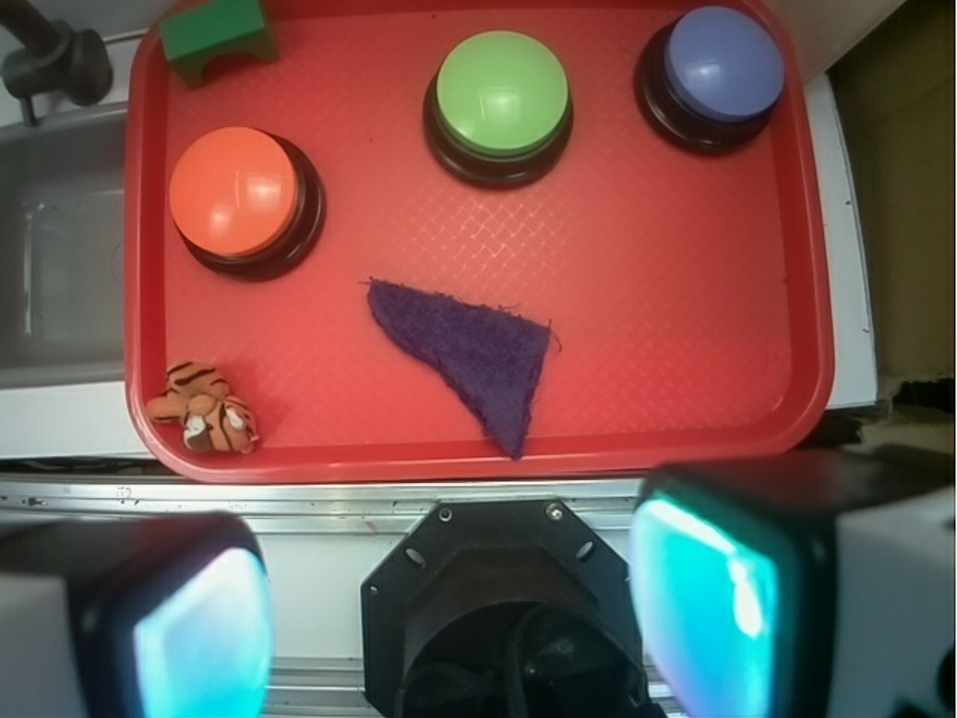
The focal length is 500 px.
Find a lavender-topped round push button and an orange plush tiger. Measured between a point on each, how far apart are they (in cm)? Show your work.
Lavender-topped round push button: at (724, 63), depth ≈ 26.3 cm
Orange plush tiger: at (205, 409), depth ≈ 26.6 cm
Gap across the image ≈ 34.8 cm
Depth gap = 26.6 − 26.3 = 0.3 cm
Total distance = √(gap across the image² + depth gap²) = √(34.8² + 0.3²) = 34.8 cm
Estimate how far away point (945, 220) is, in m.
0.245
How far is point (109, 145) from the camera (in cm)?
30.1
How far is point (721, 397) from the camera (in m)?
0.295
